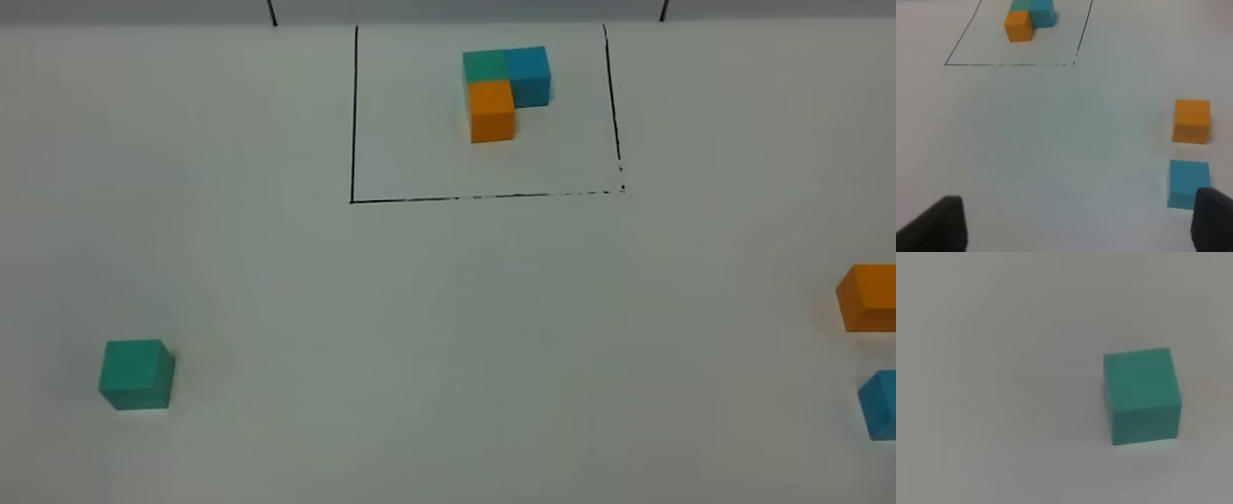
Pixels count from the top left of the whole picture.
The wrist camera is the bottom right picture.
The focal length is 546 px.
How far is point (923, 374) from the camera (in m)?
0.300
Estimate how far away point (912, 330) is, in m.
0.316
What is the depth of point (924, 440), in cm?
27.8
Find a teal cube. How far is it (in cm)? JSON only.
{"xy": [1141, 395], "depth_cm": 25.6}
